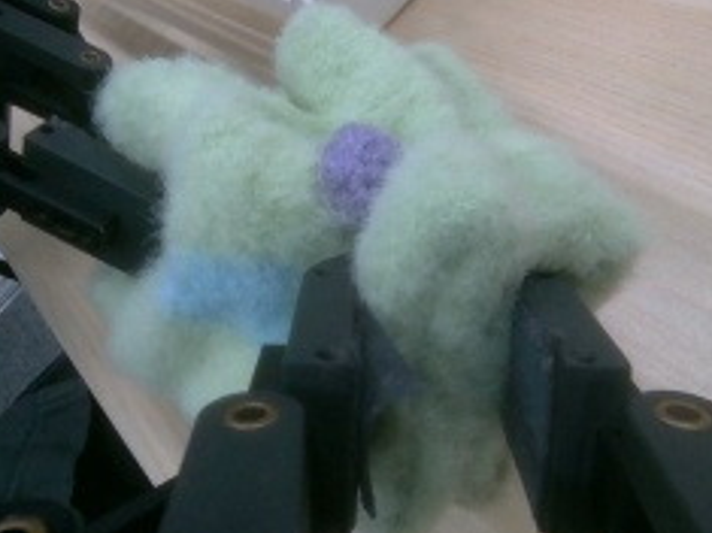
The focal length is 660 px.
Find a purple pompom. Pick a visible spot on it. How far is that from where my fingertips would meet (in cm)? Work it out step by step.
Where the fingertips would meet: pixel (416, 314), depth ≈ 11.2 cm
Purple pompom: pixel (359, 155), depth ≈ 9.7 cm
Ahead = object depth - fingertip depth = 9.7 - 11.2 = -1.5 cm
Right of the fingertips ≈ -1.0 cm
Down from the fingertips ≈ -2.4 cm
Total distance = √(ahead² + right² + down²) = √((-1.5)² + (-1.0)² + (-2.4)²) = 3.0 cm
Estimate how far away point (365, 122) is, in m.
0.104
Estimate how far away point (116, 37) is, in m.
0.300
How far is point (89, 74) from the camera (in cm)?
14.9
